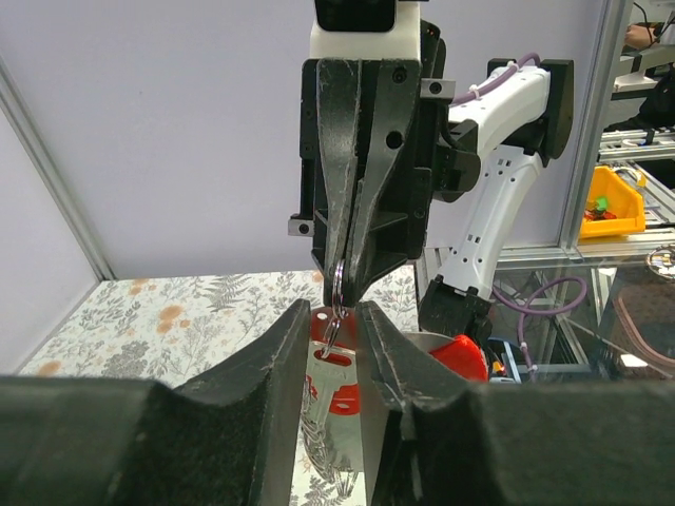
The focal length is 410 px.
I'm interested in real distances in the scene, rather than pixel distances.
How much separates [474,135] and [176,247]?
0.75 m

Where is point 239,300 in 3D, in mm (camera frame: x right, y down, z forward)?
(-197, 83, 806)

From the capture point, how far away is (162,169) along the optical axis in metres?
0.82

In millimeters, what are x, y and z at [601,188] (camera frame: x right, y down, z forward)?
(575, -155, 893)

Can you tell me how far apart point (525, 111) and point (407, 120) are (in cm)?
32.2

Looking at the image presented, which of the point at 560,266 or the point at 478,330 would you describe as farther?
the point at 560,266

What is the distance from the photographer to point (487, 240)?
50.9cm

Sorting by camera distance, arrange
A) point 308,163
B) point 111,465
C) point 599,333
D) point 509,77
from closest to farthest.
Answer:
point 111,465 → point 308,163 → point 509,77 → point 599,333

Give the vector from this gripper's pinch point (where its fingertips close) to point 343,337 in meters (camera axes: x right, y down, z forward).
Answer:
(0.005, 0.011, 0.004)

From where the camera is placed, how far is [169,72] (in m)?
0.71

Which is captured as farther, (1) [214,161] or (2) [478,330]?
(1) [214,161]

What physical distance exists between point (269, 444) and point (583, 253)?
0.87 m

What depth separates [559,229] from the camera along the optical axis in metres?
0.81

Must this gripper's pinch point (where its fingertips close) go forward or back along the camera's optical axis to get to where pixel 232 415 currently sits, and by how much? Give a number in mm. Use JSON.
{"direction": "back", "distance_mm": 105}

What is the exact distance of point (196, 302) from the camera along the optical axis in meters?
0.82

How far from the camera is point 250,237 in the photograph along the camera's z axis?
0.89 metres

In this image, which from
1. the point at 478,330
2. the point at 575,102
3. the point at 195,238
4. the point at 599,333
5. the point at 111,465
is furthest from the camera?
the point at 195,238

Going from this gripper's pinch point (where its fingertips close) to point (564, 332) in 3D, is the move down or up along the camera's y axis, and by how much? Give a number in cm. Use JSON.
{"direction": "down", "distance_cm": 9.7}

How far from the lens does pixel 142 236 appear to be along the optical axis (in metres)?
0.92

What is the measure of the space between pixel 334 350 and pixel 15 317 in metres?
0.85

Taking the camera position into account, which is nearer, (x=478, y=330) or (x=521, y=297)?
(x=478, y=330)

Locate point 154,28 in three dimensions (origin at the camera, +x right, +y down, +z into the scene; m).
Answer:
(-0.311, -0.384, 0.679)

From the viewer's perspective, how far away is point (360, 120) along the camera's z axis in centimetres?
19.3

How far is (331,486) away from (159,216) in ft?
2.16

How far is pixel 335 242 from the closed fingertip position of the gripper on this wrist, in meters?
0.03

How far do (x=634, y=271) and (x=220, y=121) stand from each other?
2.634 feet

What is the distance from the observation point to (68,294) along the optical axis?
2.874 feet
